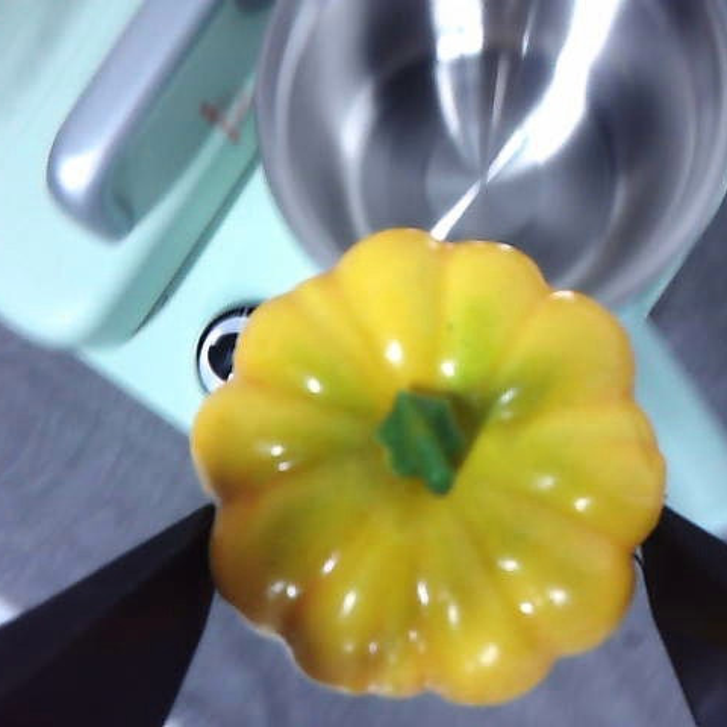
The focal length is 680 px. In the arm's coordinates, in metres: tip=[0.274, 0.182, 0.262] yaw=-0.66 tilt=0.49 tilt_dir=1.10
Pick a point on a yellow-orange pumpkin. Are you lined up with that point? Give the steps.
Yellow-orange pumpkin: pixel (432, 470)
Spot straight below the gripper: (434, 525)
Error right in the picture ≈ 0.003 m
Error up in the picture ≈ 0.011 m
Picture right, in the arm's axes = (cos(yaw), sin(yaw)) = (cos(-0.66), sin(-0.66)) = (0.790, -0.613)
Picture up, in the arm's axes = (-sin(yaw), cos(yaw)) = (0.613, 0.790)
Move = error right * picture right + error up * picture up = 0.003 * (0.790, -0.613) + 0.011 * (0.613, 0.790) = (0.009, 0.007) m
Target = tip + move = (0.274, 0.182) + (0.009, 0.007) = (0.283, 0.189) m
Distance to move = sqrt(0.009^2 + 0.007^2) = 0.011 m
Lined up (within 0.02 m)? 0.011 < 0.02, so yes
